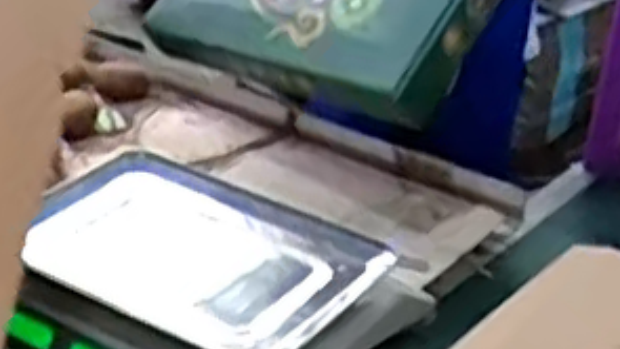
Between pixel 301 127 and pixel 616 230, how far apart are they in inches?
16.33

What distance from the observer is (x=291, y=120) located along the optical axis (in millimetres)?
1506

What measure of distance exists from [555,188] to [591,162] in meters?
0.057

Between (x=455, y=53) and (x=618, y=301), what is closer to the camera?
(x=618, y=301)

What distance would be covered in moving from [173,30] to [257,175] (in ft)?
0.657

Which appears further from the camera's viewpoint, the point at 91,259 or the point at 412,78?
the point at 412,78

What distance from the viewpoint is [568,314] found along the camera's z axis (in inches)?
39.60

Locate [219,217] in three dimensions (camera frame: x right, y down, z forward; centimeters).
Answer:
(-8.5, 4.0, 114.4)

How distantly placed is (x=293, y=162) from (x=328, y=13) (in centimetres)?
21.8

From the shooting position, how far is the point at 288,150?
148.8cm

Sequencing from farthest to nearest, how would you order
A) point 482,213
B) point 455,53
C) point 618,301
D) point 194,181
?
point 482,213 → point 455,53 → point 194,181 → point 618,301

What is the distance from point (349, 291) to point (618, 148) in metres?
0.619

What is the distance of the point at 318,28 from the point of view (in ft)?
4.362

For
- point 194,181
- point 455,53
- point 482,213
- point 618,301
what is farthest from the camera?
point 482,213

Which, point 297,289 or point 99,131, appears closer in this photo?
point 297,289

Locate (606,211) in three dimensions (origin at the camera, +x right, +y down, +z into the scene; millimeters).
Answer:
(376, 46, 1561)

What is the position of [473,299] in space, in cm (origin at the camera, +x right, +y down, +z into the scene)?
(18.0, 13.7, 135.4)

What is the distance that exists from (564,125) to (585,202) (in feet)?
4.330

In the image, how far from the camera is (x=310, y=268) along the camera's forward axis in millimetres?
1080

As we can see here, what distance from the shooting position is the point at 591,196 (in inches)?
62.21

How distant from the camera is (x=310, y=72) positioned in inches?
52.01

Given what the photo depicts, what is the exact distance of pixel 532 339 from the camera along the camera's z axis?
99.1cm

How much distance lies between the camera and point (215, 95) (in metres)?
1.539
